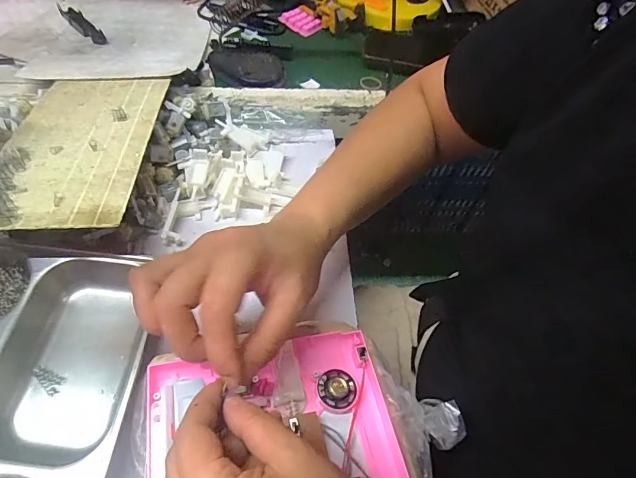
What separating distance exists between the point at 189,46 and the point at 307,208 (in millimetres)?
419

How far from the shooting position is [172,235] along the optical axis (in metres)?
0.381

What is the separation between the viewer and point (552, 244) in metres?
0.431

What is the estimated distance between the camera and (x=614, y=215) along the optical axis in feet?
1.344

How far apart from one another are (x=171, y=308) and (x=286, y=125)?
349 mm

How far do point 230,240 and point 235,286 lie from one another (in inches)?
1.12

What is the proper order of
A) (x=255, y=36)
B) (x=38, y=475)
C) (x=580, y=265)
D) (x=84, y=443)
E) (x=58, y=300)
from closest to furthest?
1. (x=38, y=475)
2. (x=84, y=443)
3. (x=58, y=300)
4. (x=580, y=265)
5. (x=255, y=36)

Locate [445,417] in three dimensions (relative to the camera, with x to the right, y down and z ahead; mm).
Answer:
(91, 130, 297)

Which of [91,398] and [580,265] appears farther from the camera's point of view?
[580,265]

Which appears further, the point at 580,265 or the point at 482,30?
the point at 580,265

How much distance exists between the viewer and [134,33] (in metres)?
0.587

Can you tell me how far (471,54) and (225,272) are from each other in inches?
10.65

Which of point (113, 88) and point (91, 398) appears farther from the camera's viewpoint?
point (113, 88)

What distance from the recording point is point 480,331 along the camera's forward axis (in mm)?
428

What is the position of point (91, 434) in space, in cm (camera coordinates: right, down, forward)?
(-16.7, 14.4, 27.4)

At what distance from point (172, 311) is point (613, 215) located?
0.417m

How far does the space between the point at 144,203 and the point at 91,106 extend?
135 millimetres

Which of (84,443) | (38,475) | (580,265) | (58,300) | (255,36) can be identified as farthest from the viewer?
(255,36)

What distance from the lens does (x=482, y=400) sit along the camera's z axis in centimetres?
40.4

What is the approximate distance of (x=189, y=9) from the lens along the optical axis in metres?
0.660

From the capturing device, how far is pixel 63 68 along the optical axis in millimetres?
490

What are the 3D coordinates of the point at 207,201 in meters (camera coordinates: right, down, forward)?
(-0.120, -0.041, 0.424)

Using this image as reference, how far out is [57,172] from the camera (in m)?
0.336
